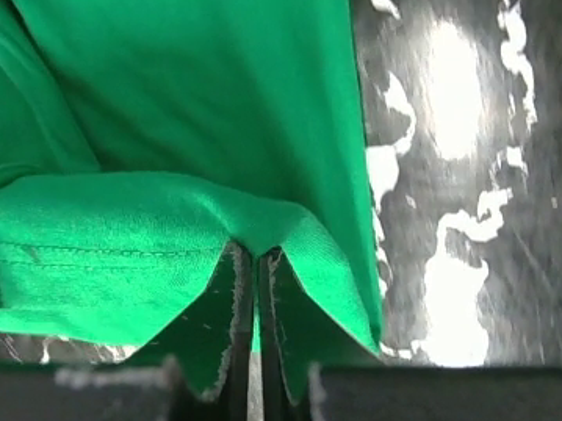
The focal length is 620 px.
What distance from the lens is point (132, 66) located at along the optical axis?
0.21 m

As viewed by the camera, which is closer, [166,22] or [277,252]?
[277,252]

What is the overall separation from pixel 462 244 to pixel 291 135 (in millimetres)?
80

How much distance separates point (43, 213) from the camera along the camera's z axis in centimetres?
16.2

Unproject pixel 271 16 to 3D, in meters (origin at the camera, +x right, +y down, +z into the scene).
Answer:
(-0.003, -0.060, 0.188)

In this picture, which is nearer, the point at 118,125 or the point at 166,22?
the point at 166,22

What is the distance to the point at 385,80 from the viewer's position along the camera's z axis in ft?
0.66

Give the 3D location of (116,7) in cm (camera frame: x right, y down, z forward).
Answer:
(-5.3, -6.6, 19.3)

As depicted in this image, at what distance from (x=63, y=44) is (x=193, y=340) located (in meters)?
0.15

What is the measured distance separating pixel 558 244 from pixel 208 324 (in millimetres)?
175

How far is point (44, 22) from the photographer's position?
197mm

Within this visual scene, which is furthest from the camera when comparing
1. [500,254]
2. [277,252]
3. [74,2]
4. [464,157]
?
[500,254]

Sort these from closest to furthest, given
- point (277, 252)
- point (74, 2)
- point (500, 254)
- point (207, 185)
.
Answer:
point (277, 252), point (207, 185), point (74, 2), point (500, 254)

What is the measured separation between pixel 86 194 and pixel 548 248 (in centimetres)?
16.6

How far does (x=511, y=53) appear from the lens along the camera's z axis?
188mm

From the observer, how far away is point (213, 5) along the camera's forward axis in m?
0.19

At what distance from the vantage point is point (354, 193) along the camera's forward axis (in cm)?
22.0

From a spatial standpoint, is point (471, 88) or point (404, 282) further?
point (404, 282)

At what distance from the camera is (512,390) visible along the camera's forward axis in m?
0.03

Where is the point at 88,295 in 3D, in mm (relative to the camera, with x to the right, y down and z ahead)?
(-52, 23, 166)

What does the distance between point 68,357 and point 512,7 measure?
0.920 ft

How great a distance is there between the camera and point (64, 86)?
0.21 meters

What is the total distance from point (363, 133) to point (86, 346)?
199 millimetres
